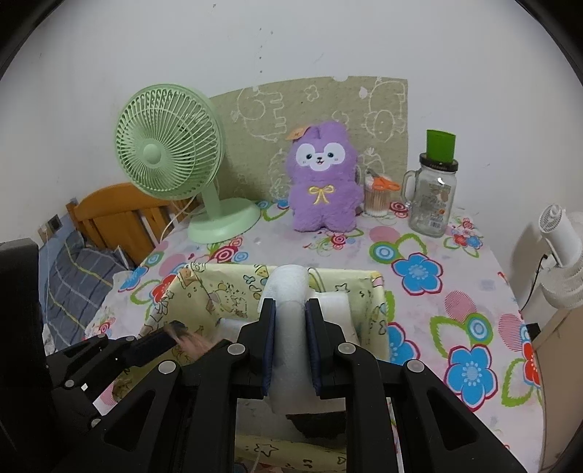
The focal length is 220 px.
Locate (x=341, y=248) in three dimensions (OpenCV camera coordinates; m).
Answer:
(0.086, -0.001, 0.370)

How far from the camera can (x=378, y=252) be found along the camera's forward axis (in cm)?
34.8

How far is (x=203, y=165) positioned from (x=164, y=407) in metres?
0.349

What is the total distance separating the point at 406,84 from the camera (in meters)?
0.320

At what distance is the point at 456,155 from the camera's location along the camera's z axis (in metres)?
0.375

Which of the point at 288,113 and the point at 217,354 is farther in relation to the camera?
the point at 288,113

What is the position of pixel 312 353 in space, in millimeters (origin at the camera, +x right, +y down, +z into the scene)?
(9, 42, 84)

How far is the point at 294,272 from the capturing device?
135 millimetres

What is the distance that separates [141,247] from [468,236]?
3.497 ft

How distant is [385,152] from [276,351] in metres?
0.472

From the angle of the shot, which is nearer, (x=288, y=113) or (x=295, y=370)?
(x=295, y=370)

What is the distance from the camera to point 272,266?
8.05 inches

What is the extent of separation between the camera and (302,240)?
0.404 metres

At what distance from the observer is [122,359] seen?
0.342 feet

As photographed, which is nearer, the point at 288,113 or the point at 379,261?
the point at 379,261

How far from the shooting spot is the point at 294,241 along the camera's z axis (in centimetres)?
40.5

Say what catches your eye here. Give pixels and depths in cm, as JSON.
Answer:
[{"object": "white foam roll", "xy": [290, 291], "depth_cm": 12.4}]

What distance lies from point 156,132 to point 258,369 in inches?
14.03
